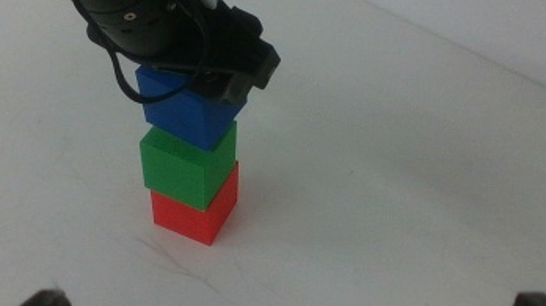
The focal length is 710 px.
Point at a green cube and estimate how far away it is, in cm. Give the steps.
Position in the image: (187, 171)
Endpoints: (143, 170), (232, 165)
Size in pixels = sqrt((232 - 143)^2 + (170 - 165)^2) = 89 px
Physical size ≈ 6.5 cm
Depth = focal length * physical size / size in pixels = 710 * 6.5 / 89 = 51.9 cm
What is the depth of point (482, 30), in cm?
71.0
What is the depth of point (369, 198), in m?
0.603
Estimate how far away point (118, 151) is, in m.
0.615
